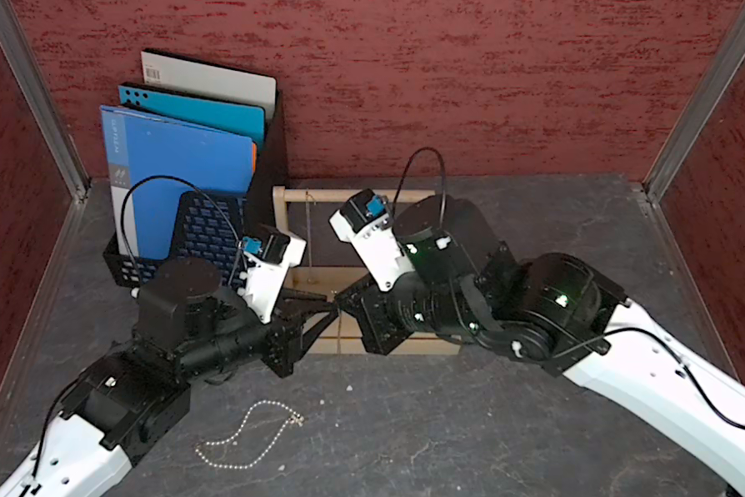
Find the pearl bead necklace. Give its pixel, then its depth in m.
(298, 419), 0.913 m
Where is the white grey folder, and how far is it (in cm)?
(162, 72), 101.3 cm
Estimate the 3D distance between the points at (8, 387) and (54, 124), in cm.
47.6
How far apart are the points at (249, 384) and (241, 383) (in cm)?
1.9
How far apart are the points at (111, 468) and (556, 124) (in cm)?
98.6
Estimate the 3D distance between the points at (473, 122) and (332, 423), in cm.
62.5
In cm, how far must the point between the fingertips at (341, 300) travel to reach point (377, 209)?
14.8
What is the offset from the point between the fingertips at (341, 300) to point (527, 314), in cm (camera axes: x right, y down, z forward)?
13.5, -1.3, -22.8
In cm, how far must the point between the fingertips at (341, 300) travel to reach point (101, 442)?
28.1
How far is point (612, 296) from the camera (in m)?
0.452
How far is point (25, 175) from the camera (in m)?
1.068
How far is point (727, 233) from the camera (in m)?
1.055
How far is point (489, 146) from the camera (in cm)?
120.1
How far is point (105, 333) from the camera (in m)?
1.010
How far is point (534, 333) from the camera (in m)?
0.437
